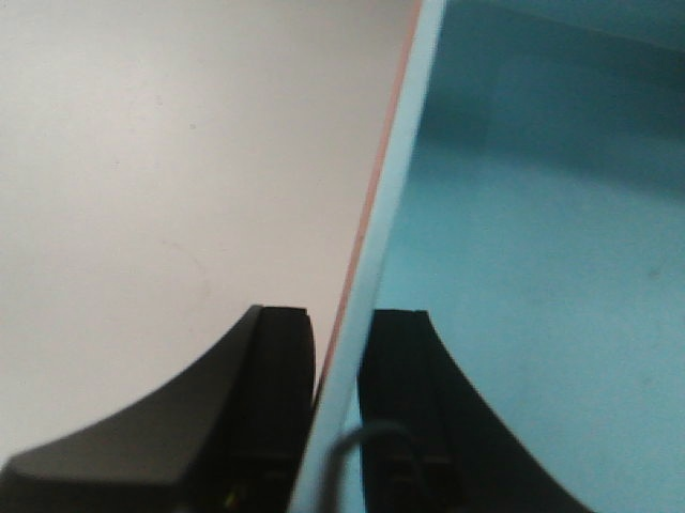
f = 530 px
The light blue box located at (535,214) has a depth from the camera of 20.0cm.
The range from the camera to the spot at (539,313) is 19.5cm.
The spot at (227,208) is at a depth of 31.1cm.
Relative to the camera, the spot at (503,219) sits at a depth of 20.0cm.
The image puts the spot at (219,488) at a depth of 6.9cm.
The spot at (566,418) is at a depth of 19.2cm.
